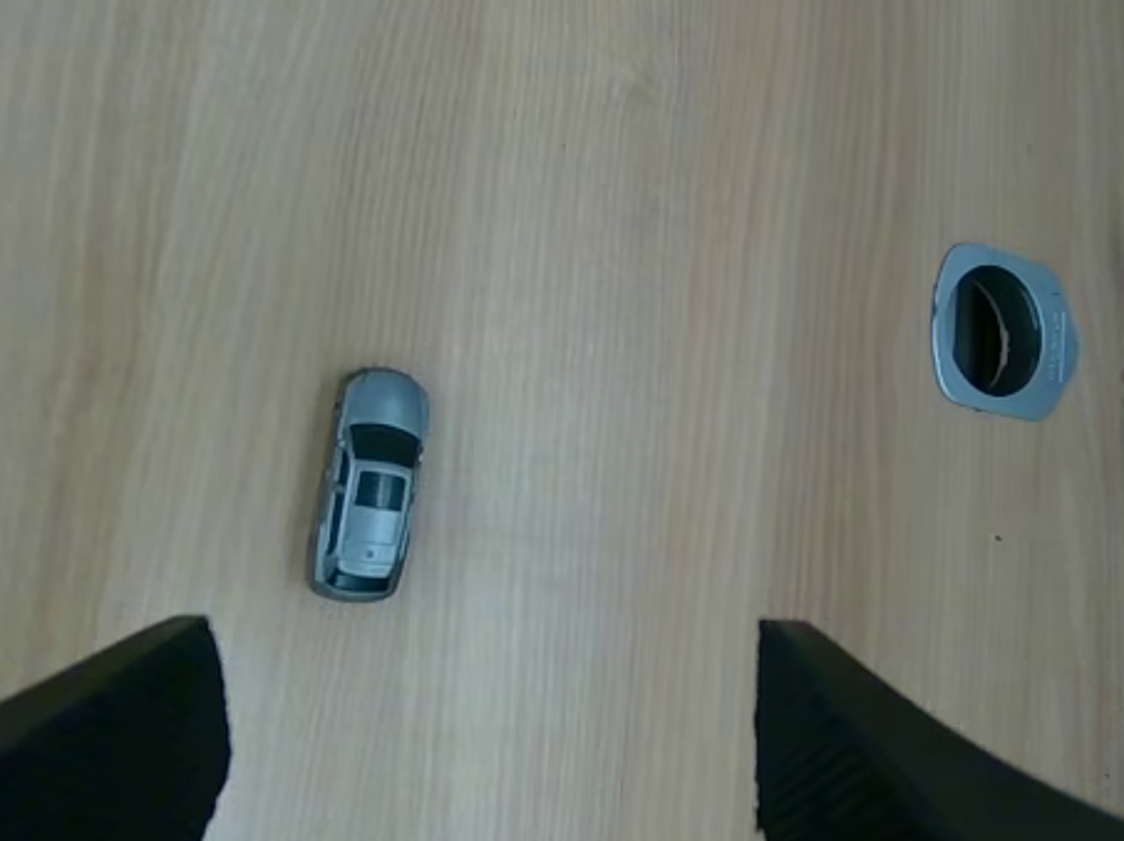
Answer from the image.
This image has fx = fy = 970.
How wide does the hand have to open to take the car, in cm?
2.7 cm
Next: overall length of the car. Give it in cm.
6.7 cm
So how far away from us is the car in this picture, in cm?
28.2 cm
